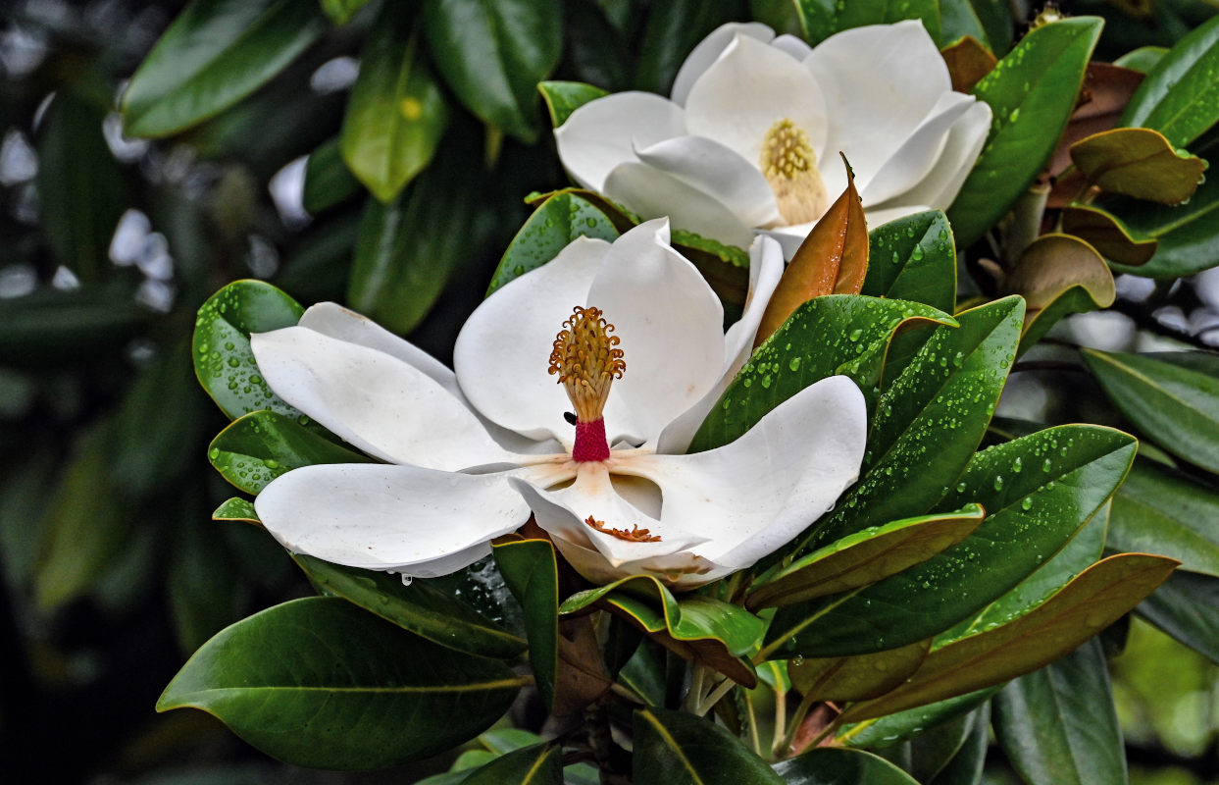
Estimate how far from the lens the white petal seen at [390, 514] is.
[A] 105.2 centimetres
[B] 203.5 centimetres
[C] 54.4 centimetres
[C]
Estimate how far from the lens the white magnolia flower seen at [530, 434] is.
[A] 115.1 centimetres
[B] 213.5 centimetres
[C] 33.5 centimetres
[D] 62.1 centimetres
[D]
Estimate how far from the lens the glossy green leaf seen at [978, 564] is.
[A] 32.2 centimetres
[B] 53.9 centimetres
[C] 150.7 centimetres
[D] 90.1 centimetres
[B]
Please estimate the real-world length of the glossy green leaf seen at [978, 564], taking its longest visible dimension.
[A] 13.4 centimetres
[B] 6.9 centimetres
[A]
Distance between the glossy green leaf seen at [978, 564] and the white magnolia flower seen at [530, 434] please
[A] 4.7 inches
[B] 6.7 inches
[B]
